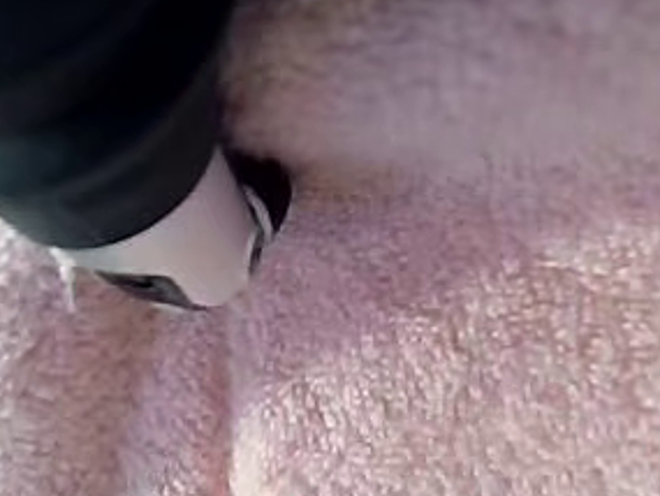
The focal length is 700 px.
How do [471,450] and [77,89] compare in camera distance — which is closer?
[77,89]

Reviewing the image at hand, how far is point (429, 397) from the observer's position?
117mm

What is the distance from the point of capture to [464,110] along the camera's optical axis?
0.370 feet

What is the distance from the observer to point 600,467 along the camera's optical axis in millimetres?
121

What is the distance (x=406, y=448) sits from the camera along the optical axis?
11.5cm

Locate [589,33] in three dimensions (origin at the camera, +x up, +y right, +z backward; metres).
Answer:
(0.032, 0.039, -0.106)

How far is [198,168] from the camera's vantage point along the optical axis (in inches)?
3.72

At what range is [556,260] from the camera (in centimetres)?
12.2

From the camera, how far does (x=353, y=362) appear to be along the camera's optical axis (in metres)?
0.117

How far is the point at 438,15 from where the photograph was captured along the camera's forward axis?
0.105 metres

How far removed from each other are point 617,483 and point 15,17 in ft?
0.371

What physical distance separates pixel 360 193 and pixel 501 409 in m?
0.041

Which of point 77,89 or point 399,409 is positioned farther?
point 399,409

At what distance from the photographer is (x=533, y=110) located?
11.4 cm

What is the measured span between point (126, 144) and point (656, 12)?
0.256 ft

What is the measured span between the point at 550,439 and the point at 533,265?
0.028m

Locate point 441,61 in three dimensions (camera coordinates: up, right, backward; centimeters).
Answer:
(2.9, 1.7, -10.9)

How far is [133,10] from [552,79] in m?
0.068

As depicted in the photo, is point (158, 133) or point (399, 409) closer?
point (158, 133)

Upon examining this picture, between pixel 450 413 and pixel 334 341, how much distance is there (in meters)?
0.021

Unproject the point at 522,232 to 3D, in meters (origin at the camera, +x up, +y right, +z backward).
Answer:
(0.003, 0.032, -0.120)
